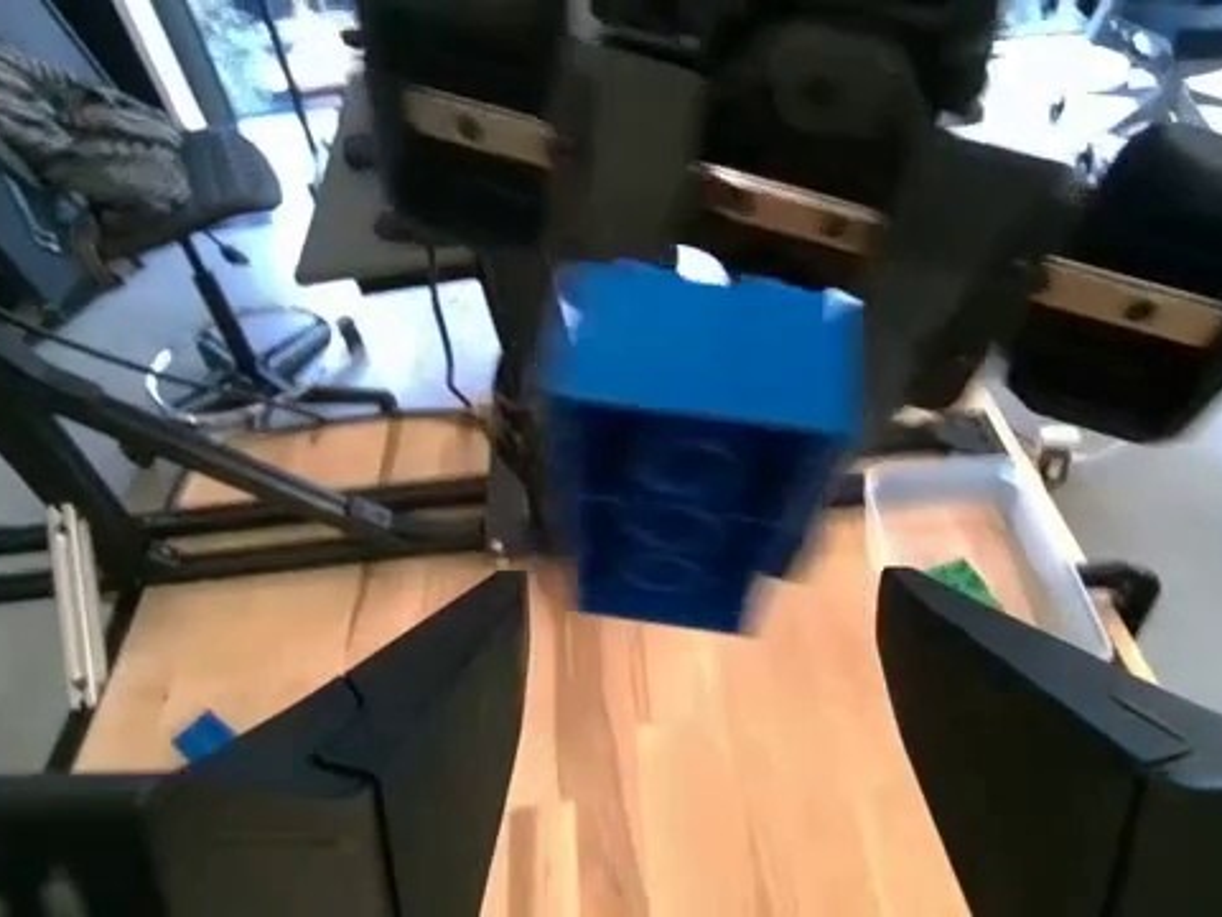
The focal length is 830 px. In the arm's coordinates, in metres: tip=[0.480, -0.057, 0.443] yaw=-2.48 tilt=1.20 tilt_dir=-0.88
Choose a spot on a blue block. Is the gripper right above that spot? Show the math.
Blue block: pixel (701, 373)
Where the gripper would land: (714, 600)
Error right in the picture ≈ 0.000 m
Error up in the picture ≈ 0.009 m
Picture right, in the arm's axes = (cos(yaw), sin(yaw)) = (cos(-2.48), sin(-2.48)) = (-0.789, -0.614)
Picture up, in the arm's axes = (-sin(yaw), cos(yaw)) = (0.614, -0.789)
Move = error right · picture right + error up · picture up = 0.000 · (-0.789, -0.614) + 0.009 · (0.614, -0.789) = (0.006, -0.007) m
Goal = tip + move = (0.480, -0.057) + (0.006, -0.007) = (0.486, -0.064) m
Length of the move = √(0.006² + (-0.007)²) = 0.009 m
Lined up (within 0.02 m)? 0.009 < 0.02, so yes
